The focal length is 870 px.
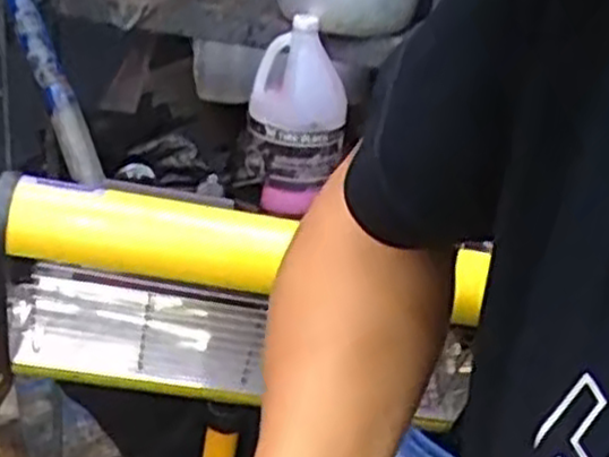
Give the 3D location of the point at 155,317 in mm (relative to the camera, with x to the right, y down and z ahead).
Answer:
(-115, 69, 675)

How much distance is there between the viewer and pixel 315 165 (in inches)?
51.73

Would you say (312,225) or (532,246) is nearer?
(532,246)

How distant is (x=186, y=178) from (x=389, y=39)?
37.8cm

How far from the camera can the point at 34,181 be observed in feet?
1.999

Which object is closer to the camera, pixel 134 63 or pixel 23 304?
pixel 23 304

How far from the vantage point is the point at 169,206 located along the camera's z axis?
2.067ft

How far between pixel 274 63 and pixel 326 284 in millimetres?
937

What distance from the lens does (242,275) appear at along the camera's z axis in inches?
25.40

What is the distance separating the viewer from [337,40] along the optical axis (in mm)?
1294

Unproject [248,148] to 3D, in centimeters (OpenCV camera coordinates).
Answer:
(-8.4, -12.0, 130.9)

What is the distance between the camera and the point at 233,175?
131.4 centimetres

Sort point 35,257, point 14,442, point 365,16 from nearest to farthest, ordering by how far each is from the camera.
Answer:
1. point 35,257
2. point 365,16
3. point 14,442

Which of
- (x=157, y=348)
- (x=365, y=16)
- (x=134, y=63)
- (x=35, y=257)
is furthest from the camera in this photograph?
(x=134, y=63)

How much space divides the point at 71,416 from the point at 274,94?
1.800ft

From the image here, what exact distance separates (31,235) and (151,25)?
885 mm

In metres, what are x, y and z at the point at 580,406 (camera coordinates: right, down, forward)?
(0.073, 0.047, 0.231)

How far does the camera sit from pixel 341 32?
1296 millimetres

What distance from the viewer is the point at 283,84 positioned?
1.279 m

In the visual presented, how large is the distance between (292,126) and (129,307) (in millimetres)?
658

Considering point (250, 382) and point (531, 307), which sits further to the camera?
point (250, 382)

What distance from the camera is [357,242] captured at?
1.303ft

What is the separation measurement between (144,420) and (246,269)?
9.55 inches
